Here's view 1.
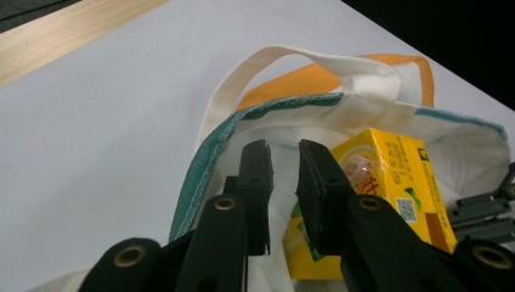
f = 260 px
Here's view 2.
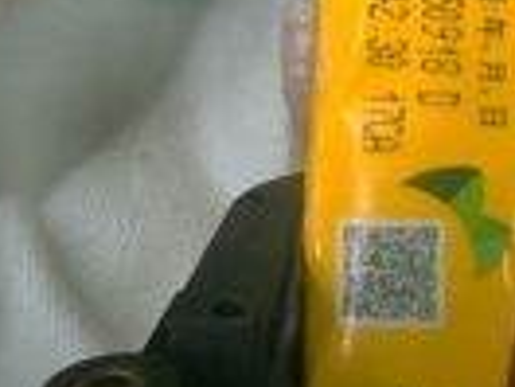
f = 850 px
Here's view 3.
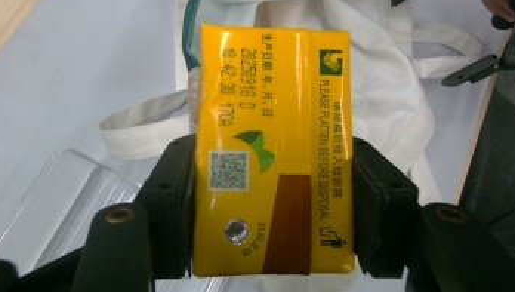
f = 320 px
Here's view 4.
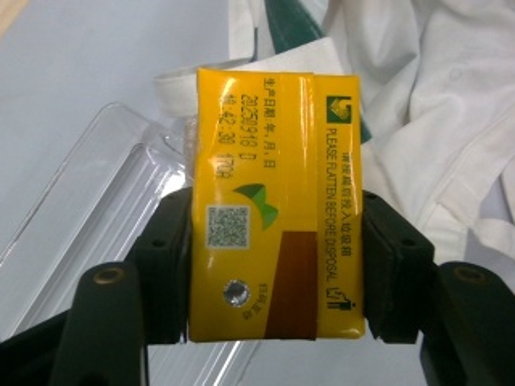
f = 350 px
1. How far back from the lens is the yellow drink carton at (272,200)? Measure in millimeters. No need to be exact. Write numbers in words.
Eighty-four millimetres
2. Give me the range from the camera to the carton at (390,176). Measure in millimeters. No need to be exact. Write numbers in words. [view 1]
One hundred twenty-two millimetres
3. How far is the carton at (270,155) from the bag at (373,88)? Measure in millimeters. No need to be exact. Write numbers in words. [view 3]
Two hundred forty-eight millimetres
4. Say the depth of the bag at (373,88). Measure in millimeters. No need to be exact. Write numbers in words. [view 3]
Three hundred three millimetres
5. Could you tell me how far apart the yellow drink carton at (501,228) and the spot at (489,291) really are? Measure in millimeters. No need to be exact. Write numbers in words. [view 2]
Six millimetres
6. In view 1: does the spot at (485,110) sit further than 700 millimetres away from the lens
No
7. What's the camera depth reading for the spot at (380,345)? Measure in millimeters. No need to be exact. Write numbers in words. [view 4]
Two hundred ninety-seven millimetres
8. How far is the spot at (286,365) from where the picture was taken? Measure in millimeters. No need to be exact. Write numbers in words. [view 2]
Seventy-nine millimetres
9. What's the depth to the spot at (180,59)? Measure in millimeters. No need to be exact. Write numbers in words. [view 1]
Two hundred sixty-six millimetres
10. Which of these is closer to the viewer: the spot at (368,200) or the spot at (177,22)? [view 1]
The spot at (368,200)
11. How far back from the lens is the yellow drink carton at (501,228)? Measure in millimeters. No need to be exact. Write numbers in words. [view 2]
Eighty-one millimetres
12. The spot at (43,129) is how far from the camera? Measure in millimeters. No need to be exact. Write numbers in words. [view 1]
Two hundred six millimetres
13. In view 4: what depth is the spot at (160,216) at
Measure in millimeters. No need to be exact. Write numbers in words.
Eighty-five millimetres
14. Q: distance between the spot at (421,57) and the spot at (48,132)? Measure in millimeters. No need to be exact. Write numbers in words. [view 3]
Four hundred thirty-three millimetres
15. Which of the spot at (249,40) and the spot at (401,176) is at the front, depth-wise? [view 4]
The spot at (401,176)
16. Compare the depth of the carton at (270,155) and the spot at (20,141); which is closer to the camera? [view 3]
The carton at (270,155)
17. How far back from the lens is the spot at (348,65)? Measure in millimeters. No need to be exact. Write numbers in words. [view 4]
Three hundred twenty-five millimetres
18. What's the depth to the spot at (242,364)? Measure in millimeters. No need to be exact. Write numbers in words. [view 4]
Two hundred seventy-eight millimetres
